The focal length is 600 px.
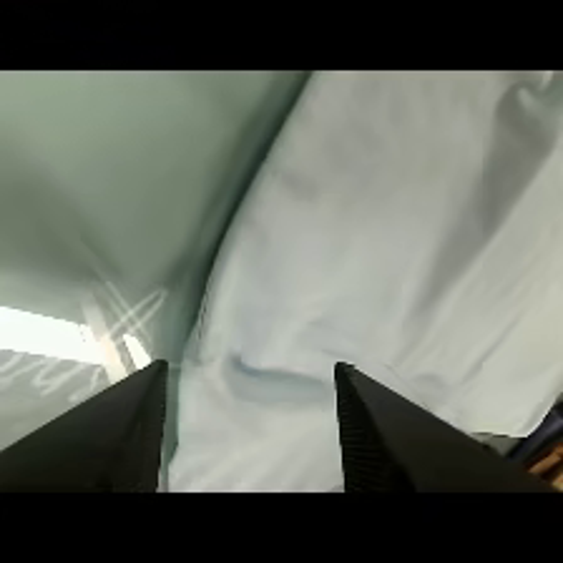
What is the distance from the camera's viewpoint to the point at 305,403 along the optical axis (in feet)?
1.00

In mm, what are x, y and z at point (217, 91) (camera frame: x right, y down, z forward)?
(-12, -53, 160)

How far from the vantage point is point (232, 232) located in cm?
19.5

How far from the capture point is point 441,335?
365mm

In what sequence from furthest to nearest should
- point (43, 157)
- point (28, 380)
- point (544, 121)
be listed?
point (544, 121) → point (28, 380) → point (43, 157)

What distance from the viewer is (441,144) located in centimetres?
23.9

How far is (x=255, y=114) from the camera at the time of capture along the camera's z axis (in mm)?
172

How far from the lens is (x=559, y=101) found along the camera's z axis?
27.6cm

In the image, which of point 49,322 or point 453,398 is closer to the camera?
point 49,322

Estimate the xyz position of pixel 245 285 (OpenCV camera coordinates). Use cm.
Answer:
(-0.6, -0.2, 21.6)

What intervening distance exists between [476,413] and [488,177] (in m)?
0.30

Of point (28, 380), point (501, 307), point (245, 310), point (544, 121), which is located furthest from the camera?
point (501, 307)

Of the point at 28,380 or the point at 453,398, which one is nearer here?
the point at 28,380

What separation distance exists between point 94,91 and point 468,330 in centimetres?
30.9

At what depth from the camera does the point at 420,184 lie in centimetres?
24.8

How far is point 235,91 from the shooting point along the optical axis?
6.43 inches

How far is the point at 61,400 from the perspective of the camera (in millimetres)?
195

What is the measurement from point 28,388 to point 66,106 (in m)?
0.09

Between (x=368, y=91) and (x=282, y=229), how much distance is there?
0.174 ft

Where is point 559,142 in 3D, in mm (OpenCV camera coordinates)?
(148, -75, 301)

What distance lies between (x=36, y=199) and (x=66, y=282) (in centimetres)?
2.8

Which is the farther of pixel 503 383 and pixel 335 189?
pixel 503 383

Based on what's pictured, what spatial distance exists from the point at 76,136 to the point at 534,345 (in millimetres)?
462
